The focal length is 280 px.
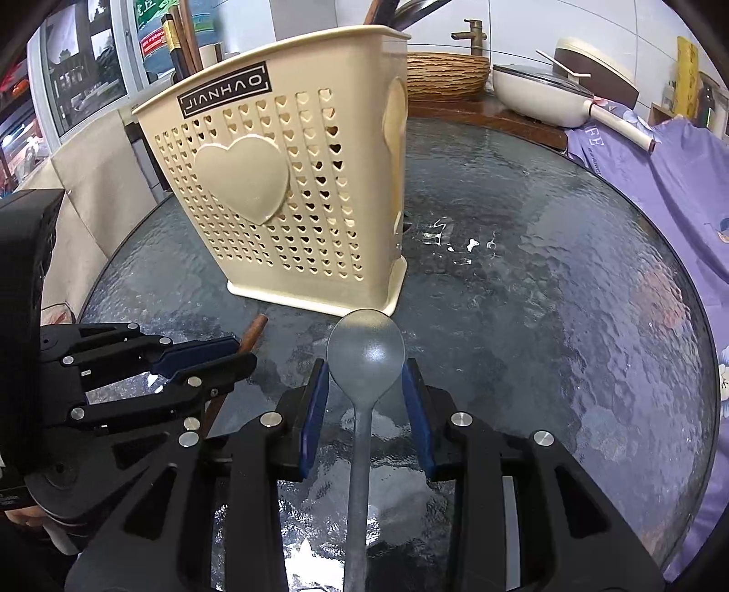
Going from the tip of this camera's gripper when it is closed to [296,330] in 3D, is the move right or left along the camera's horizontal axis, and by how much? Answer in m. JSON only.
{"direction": "left", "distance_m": 0.045}

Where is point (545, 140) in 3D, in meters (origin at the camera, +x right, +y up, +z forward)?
(0.420, 0.357, 0.480)

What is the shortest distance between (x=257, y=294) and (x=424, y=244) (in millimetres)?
136

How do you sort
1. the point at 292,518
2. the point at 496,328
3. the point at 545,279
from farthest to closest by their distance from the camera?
the point at 545,279, the point at 496,328, the point at 292,518

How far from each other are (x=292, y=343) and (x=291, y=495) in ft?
0.310

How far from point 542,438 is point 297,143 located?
5.11 inches

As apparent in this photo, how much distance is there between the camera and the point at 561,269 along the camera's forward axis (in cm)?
19.2

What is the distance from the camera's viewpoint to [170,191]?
812 mm

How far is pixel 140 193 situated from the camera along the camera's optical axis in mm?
745

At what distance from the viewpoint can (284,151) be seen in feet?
0.321

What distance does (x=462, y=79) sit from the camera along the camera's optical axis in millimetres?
520

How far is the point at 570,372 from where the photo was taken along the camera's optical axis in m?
0.137

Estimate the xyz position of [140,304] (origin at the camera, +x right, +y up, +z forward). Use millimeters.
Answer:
(-224, -11, 214)

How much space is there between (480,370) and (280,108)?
0.163m

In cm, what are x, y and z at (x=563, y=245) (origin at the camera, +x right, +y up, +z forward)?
(18.4, 4.5, 21.0)

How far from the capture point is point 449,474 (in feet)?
0.206

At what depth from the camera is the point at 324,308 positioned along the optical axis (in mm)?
181

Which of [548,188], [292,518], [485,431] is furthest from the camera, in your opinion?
[548,188]

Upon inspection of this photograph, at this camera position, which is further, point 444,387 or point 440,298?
point 440,298

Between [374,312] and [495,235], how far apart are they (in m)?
0.149

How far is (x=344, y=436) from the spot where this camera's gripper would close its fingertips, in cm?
4.0

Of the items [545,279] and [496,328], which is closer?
[496,328]

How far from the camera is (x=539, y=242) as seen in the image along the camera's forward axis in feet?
0.703

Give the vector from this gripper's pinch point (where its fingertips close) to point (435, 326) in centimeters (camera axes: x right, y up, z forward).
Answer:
(4.4, 1.6, 4.3)

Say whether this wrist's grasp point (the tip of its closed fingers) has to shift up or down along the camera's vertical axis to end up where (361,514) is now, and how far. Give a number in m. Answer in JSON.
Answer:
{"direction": "down", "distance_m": 0.060}

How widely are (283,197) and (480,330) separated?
0.137 metres

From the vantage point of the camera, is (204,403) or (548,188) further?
(548,188)
